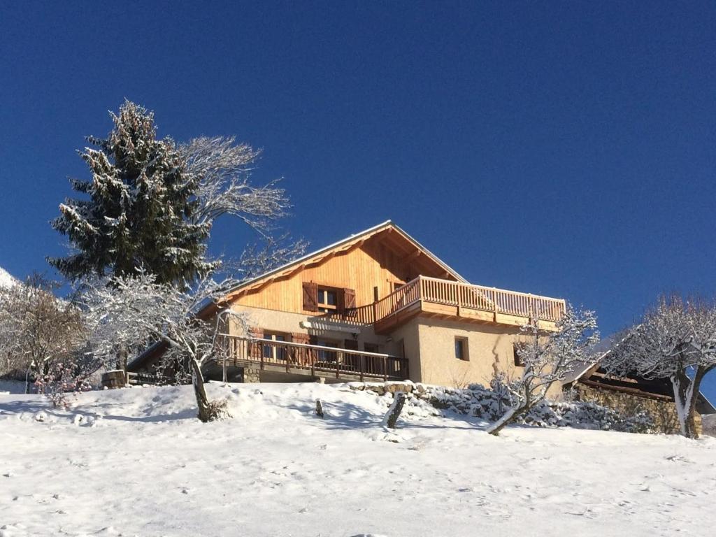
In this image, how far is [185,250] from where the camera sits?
30.9 m

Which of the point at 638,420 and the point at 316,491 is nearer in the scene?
the point at 316,491

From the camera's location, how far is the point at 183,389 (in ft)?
82.5

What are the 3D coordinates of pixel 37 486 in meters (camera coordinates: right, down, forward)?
(-5.67, 3.85, 15.30)

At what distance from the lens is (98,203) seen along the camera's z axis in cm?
3123

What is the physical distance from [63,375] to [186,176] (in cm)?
1107

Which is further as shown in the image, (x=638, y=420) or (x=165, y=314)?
(x=638, y=420)

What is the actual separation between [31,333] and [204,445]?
19.5m

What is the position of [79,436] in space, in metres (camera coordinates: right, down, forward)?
(-6.75, 4.07, 20.95)

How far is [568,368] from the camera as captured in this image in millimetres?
24922

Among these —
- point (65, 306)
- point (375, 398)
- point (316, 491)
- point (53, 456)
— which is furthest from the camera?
point (65, 306)

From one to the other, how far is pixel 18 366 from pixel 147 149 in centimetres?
1277

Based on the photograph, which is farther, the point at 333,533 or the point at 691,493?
the point at 691,493

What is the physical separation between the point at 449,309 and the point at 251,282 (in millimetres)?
7062

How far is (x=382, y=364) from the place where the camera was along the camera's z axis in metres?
30.4

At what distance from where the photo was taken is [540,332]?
31156mm

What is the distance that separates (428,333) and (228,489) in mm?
15783

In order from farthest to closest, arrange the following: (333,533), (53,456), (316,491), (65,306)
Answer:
1. (65,306)
2. (53,456)
3. (316,491)
4. (333,533)

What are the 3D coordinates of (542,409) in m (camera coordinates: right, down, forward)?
(5.93, 4.54, 27.86)

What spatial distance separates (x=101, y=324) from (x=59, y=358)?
474 inches

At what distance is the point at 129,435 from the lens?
20.9 m

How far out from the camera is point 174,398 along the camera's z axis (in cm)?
2436

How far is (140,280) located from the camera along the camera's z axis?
2712cm
